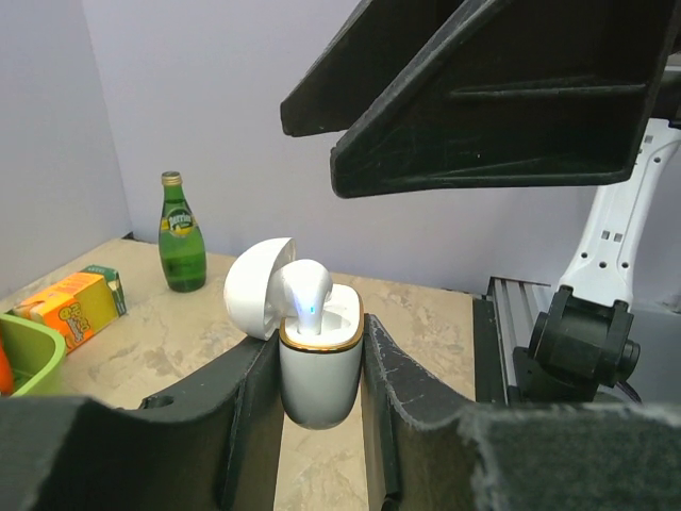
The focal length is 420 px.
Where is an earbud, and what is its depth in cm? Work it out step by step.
Location: (299, 290)
Endpoints: (268, 287), (324, 301)
Size in the image = sqrt((324 - 268)^2 + (301 - 287)^2) = 58 px
Physical size ≈ 1.5 cm
Depth = focal length * physical size / size in the image = 420 * 1.5 / 58 = 10.9 cm
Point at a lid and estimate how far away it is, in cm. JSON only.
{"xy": [253, 316], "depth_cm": 10.3}
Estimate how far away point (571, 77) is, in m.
0.11
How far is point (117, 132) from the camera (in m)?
0.78
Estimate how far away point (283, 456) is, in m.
0.41
